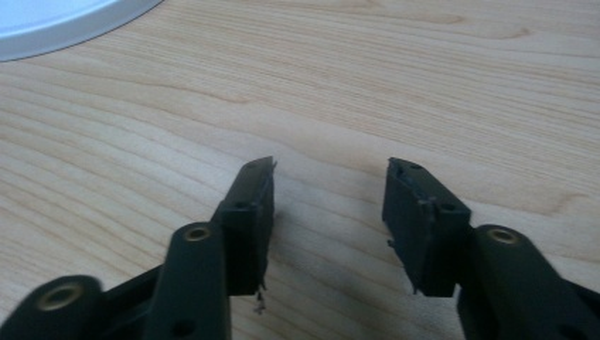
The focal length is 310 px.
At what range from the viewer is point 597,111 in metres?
0.133

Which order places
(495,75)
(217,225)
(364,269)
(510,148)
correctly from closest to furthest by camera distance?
1. (217,225)
2. (364,269)
3. (510,148)
4. (495,75)

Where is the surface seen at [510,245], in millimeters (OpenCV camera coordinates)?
(44, 16, 63)

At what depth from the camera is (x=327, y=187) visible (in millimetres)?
117

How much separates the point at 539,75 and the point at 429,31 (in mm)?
56

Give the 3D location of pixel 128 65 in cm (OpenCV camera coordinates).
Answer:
(-8.7, -5.3, 15.6)

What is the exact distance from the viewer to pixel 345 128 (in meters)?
0.132

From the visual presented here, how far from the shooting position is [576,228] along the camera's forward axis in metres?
0.107

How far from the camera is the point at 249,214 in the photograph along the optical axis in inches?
2.73

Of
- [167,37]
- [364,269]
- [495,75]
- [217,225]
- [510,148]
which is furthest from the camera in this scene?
[167,37]

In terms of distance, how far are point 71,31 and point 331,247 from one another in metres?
0.173

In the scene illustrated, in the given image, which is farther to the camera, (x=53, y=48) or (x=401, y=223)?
(x=53, y=48)

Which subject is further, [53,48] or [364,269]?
[53,48]

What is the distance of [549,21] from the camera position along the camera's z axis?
0.166 metres

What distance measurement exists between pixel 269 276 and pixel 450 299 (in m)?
0.058

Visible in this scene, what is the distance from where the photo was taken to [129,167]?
124 mm

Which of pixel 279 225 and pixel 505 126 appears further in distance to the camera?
pixel 505 126

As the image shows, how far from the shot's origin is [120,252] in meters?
0.106

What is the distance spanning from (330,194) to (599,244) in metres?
0.092

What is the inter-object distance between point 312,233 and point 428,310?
4.4 cm

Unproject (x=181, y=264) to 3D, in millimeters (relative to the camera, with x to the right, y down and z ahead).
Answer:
(-22, 18, 58)

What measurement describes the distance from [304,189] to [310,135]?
2.5 centimetres

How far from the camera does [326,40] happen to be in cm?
16.2
